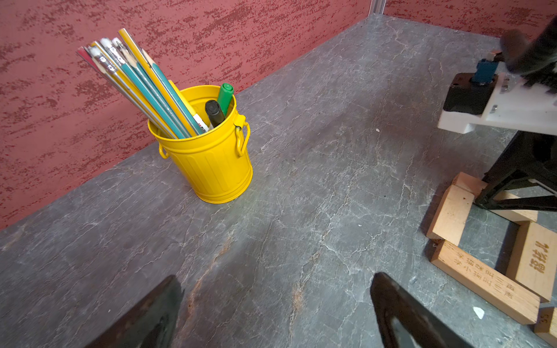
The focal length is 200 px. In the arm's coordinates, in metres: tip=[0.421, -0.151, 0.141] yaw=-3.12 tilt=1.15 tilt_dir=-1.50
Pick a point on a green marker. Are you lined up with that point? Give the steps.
Green marker: pixel (227, 90)
Spot straight below the gripper: (290, 313)
Error right in the image ≈ -0.053 m
Error up in the image ≈ 0.175 m
Image right, in the arm's axes = (cos(yaw), sin(yaw)) = (cos(-3.12), sin(-3.12)) = (-1.000, -0.022)
Image up, in the arm's axes = (-sin(yaw), cos(yaw)) = (0.022, -1.000)
Move = error right · image right + error up · image up = -0.053 · (-1.000, -0.022) + 0.175 · (0.022, -1.000) = (0.057, -0.174) m
Goal = tip + move = (0.421, -0.151) + (0.057, -0.174) = (0.478, -0.325) m
Distance to move = √(0.057² + (-0.174)²) = 0.183 m
Lined up (within 0.02 m)? 0.183 ≥ 0.02, so no
